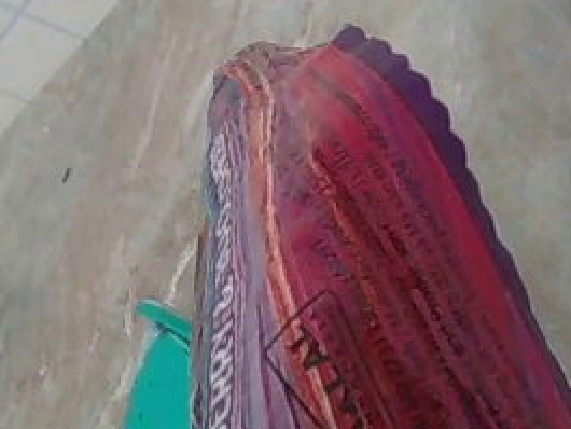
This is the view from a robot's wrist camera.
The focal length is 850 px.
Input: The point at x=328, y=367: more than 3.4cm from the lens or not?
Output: yep
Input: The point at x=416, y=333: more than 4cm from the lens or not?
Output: yep
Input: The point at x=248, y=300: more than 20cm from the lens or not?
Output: nope
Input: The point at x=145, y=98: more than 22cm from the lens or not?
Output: yep
